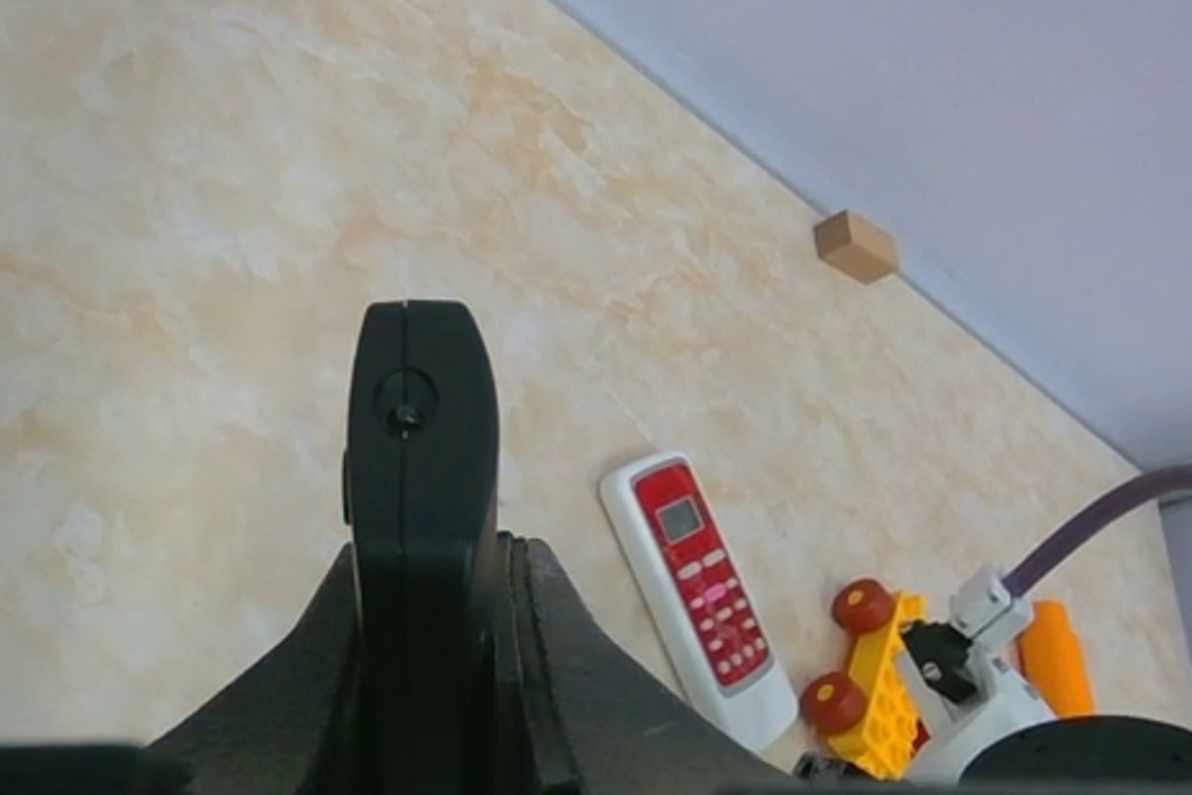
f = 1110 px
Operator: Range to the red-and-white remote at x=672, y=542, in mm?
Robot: About 478 mm.
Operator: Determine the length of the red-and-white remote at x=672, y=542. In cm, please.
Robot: Maybe 13.1 cm.
